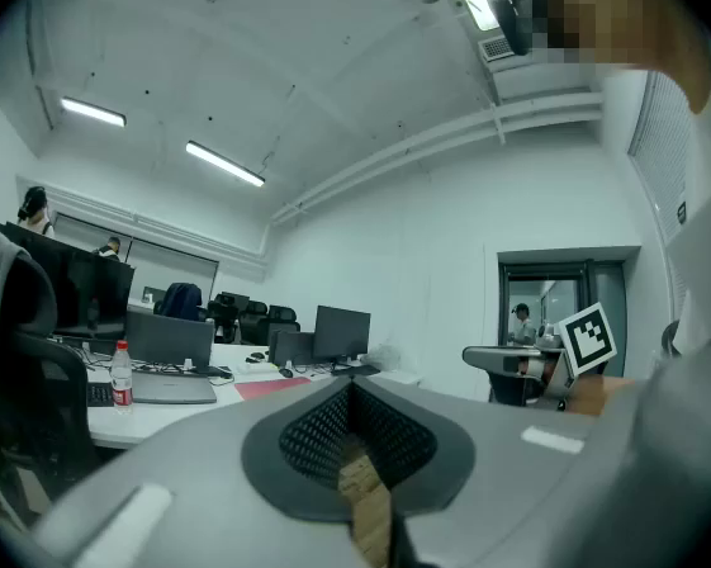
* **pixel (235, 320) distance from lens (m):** 2.8
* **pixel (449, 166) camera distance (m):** 1.7
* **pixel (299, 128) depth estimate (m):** 2.1
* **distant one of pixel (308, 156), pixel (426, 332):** pixel (308, 156)
